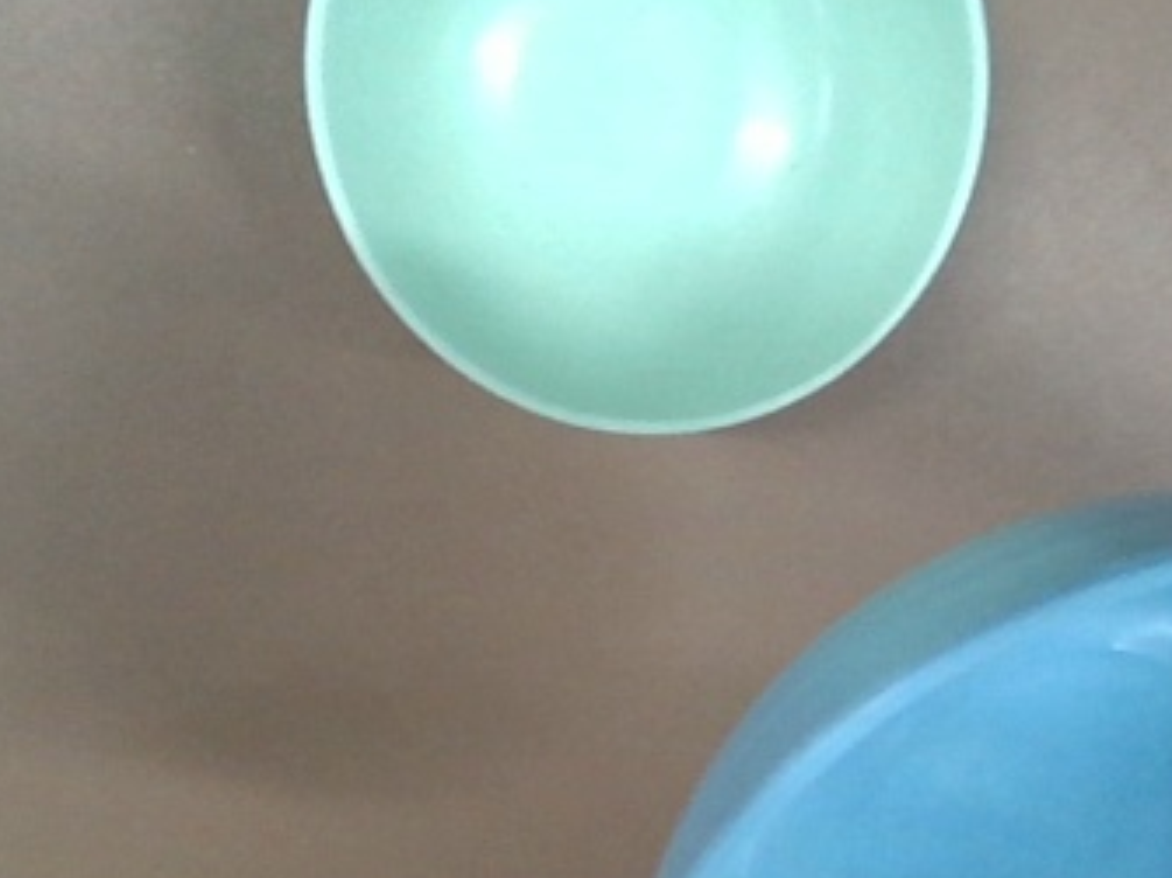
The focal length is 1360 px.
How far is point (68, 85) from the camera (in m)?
0.295
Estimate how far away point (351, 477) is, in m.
0.332
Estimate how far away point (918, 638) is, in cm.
13.0
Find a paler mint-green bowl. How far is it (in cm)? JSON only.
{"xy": [648, 29], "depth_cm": 30.4}
